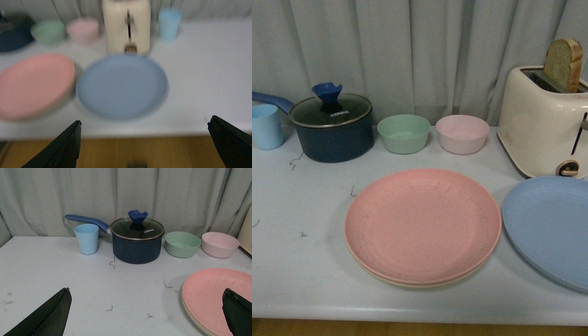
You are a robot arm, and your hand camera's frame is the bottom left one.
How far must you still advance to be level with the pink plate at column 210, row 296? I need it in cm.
25.0

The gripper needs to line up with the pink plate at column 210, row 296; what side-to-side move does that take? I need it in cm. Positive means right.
+19.3

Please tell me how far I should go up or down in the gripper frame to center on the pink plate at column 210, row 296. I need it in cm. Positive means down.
+24.8

